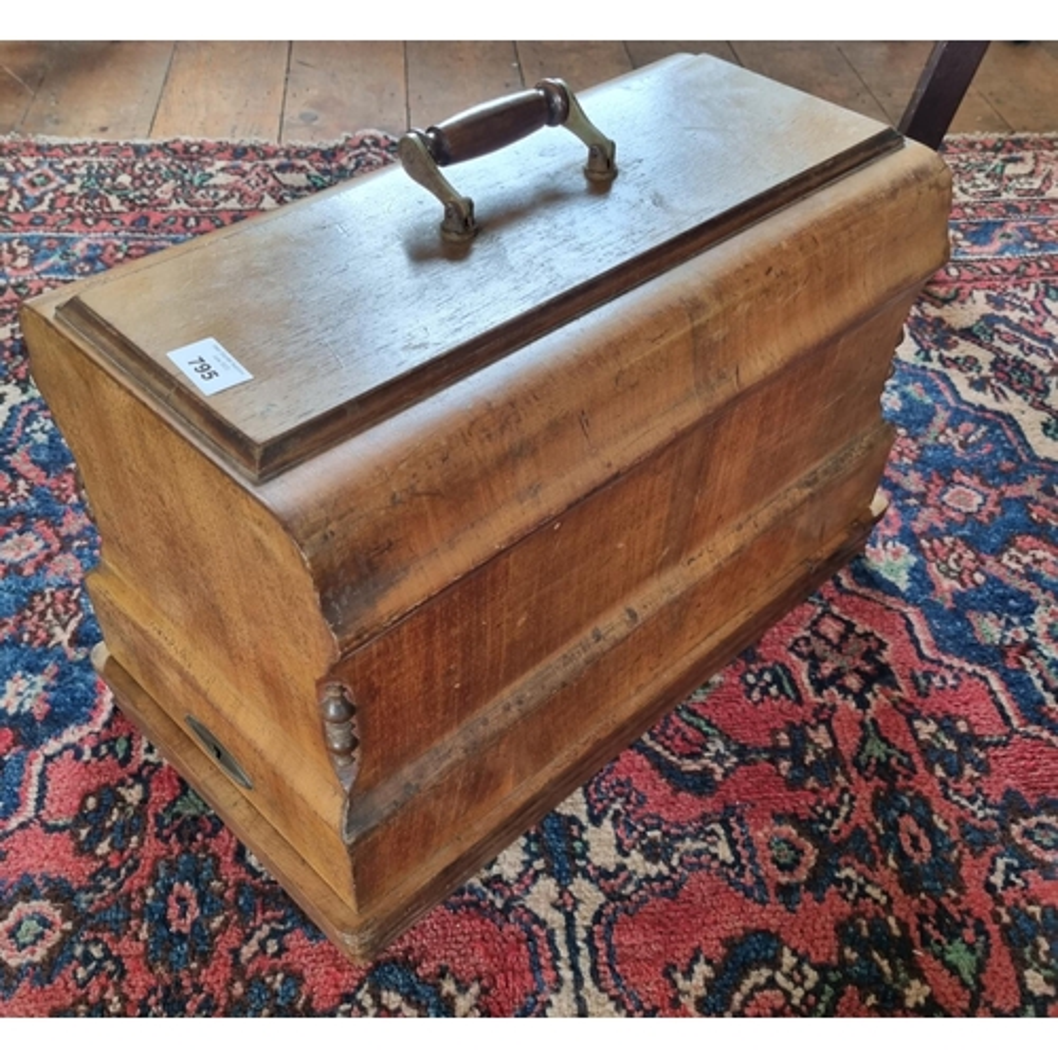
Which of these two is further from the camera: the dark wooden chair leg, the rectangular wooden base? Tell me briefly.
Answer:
The farther one is the dark wooden chair leg.
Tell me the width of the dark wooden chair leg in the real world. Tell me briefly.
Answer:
Somewhere near 1.6 in.
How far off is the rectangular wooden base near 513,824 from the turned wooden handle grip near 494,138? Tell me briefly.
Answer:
Approximately 15.5 in.
